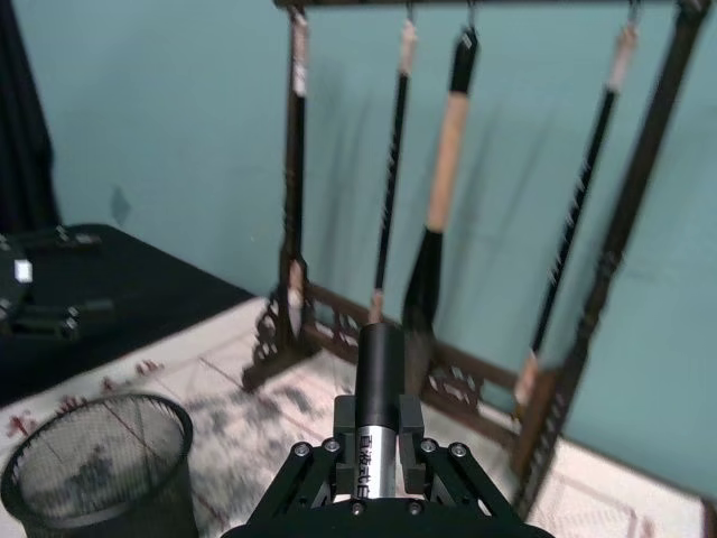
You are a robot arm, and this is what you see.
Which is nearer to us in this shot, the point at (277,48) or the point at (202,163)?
The point at (277,48) is the nearer one.

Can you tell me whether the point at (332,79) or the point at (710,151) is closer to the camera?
The nearer one is the point at (710,151).

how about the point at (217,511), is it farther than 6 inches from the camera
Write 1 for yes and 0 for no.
1

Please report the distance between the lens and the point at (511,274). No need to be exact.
About 16 inches.

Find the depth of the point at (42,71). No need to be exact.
Somewhere near 31 inches.

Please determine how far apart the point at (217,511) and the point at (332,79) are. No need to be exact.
Approximately 15 inches.

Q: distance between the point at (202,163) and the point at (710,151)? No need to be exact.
About 21 inches, straight-line.

